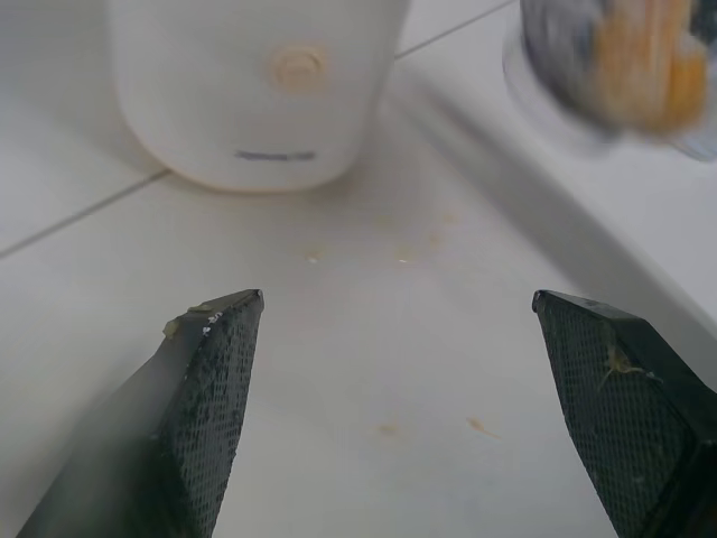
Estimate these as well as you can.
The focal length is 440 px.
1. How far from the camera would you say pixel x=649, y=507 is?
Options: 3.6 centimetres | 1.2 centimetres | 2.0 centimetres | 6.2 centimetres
6.2 centimetres
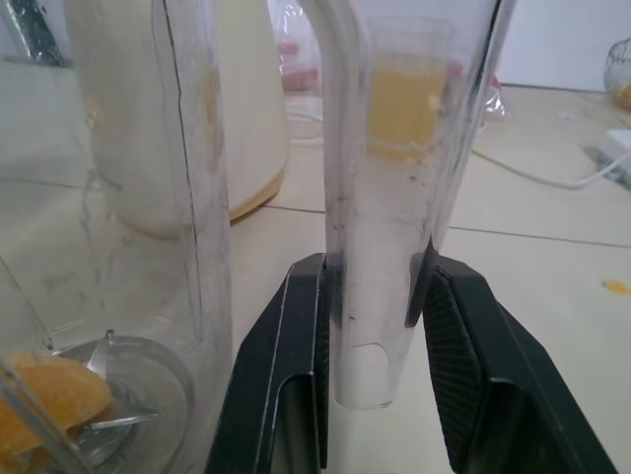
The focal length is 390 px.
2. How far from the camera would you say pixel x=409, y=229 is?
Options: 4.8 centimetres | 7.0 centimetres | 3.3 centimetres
7.0 centimetres
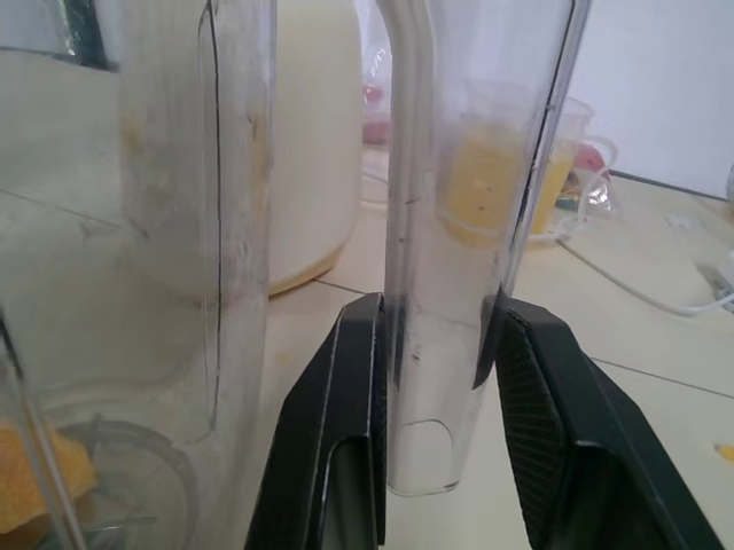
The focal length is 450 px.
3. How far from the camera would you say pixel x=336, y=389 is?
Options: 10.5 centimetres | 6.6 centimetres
6.6 centimetres
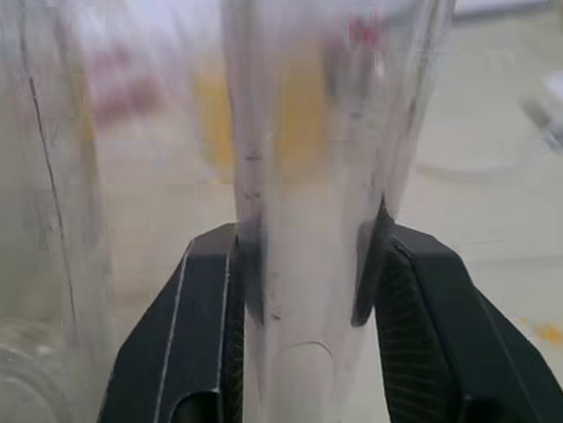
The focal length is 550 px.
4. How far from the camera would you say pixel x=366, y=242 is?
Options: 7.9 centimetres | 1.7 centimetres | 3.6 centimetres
7.9 centimetres
